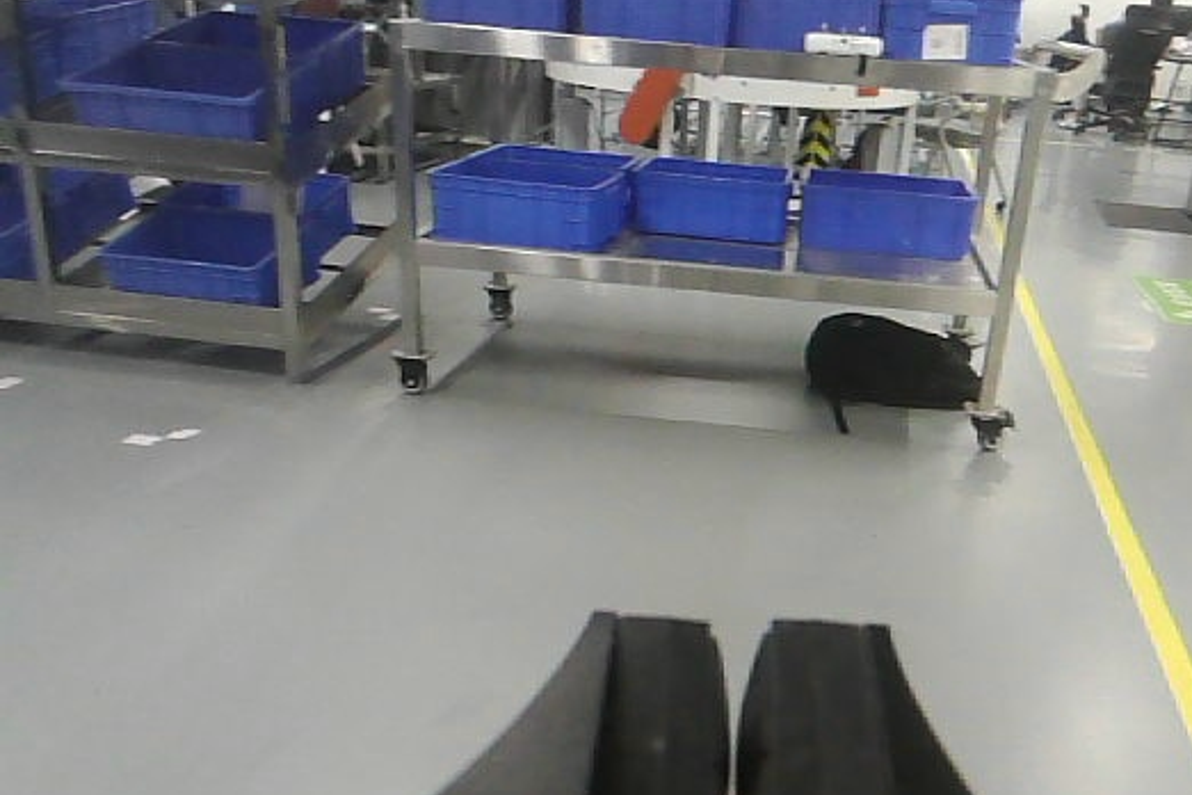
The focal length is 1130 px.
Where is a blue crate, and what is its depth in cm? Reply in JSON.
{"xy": [855, 211], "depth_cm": 290.5}
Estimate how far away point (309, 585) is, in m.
1.946
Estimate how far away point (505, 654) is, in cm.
177.7
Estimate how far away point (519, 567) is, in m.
2.048
